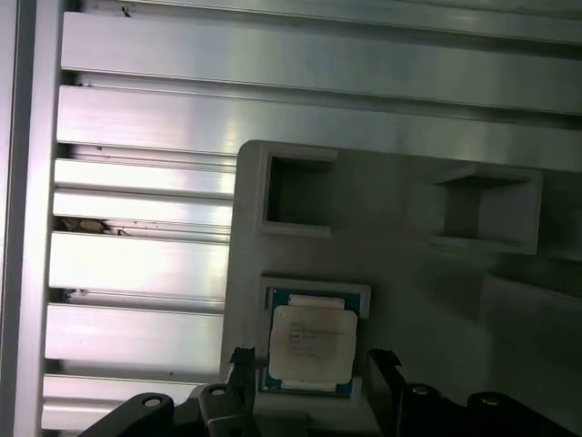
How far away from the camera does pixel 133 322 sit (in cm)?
19.8

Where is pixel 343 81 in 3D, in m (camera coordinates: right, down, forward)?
(0.029, -0.078, 0.198)

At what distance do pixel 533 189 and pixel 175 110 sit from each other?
0.593ft

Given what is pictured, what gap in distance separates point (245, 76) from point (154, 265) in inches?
4.52

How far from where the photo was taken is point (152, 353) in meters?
0.20

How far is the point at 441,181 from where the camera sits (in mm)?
189

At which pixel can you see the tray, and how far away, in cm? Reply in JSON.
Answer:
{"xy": [409, 291], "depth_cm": 19.6}

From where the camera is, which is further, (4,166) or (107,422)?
(4,166)

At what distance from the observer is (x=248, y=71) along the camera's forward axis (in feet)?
0.64

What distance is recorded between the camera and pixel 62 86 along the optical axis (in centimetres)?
19.1

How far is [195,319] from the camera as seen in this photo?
0.651 ft

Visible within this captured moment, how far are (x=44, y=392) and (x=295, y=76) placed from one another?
224 millimetres

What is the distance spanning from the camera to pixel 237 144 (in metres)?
0.20

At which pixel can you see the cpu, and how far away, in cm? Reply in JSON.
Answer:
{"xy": [311, 342], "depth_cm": 18.1}

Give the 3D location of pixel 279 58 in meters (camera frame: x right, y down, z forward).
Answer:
(-0.006, -0.090, 0.196)

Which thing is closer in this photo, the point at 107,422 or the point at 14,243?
the point at 107,422

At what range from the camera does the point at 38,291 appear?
195 mm

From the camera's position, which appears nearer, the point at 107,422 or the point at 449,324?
the point at 107,422

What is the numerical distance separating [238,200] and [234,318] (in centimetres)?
6.3
